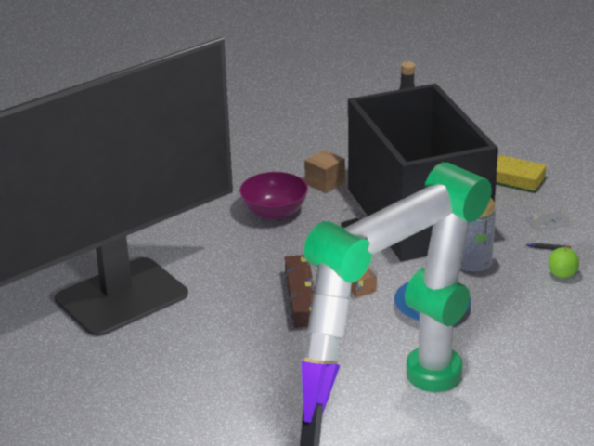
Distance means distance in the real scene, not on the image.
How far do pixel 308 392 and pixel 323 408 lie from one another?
0.193ft

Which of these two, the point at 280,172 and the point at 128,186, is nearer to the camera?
the point at 128,186

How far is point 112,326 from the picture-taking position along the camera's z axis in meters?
2.45

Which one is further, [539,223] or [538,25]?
[538,25]

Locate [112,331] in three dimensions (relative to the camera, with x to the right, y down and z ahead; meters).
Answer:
(-0.342, 0.201, 2.449)

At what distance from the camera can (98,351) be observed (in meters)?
2.40

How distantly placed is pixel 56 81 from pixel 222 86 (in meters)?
1.00

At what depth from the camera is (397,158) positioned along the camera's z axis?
2530 millimetres

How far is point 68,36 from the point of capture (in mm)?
3571

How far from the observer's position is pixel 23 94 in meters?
3.29

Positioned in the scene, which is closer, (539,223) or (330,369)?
(330,369)

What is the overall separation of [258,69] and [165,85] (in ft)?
3.31

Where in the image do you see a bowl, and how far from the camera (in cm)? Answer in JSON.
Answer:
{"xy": [274, 194], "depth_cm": 282.6}

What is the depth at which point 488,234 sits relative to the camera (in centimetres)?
254.0

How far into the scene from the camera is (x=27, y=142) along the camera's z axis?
2.25 meters

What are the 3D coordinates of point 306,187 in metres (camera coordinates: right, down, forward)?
(0.020, -0.075, 2.766)

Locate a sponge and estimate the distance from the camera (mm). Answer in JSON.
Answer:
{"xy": [520, 174], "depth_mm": 2830}

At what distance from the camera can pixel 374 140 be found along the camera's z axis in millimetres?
2634

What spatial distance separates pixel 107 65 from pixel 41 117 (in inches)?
46.76
